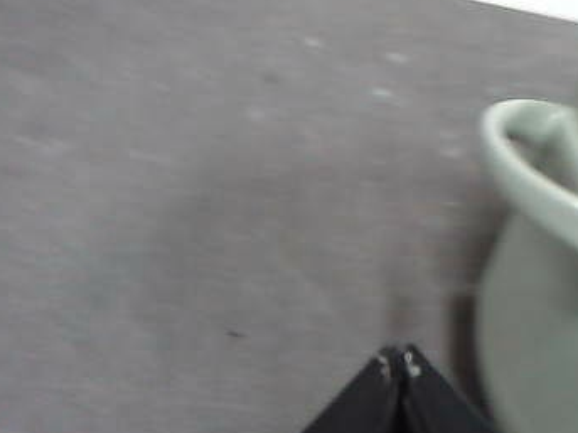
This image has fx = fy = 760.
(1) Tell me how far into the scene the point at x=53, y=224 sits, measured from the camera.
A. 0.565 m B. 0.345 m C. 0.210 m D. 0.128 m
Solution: B. 0.345 m
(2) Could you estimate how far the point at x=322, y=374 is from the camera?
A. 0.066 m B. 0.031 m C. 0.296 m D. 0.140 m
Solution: C. 0.296 m
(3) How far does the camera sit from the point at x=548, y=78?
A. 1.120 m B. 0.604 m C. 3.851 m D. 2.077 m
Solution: B. 0.604 m
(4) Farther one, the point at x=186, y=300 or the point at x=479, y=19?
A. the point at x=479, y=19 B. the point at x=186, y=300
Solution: A. the point at x=479, y=19
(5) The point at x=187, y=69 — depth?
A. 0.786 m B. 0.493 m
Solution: B. 0.493 m
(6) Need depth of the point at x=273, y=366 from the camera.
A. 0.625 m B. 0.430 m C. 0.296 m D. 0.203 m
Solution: C. 0.296 m
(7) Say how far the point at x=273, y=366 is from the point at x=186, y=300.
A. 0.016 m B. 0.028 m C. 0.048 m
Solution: C. 0.048 m
